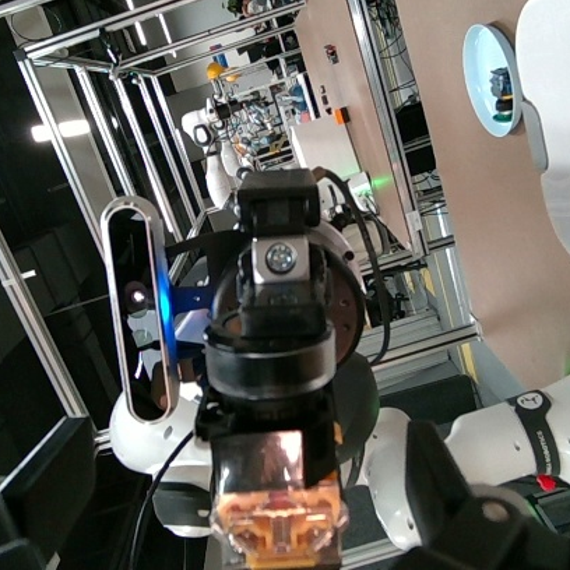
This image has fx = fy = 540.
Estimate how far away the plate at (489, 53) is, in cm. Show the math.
Real size ~ 17.4 cm
Edge pixels: (483, 26), (501, 136)
Size in the image = sqrt((501 - 483)**2 + (136 - 26)**2) = 111 px
Depth = focal length * real size / size in the image = 540 * 17.4 / 111 = 84.6 cm
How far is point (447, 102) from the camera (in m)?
1.165
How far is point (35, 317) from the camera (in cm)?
144.4
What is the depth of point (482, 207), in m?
1.158
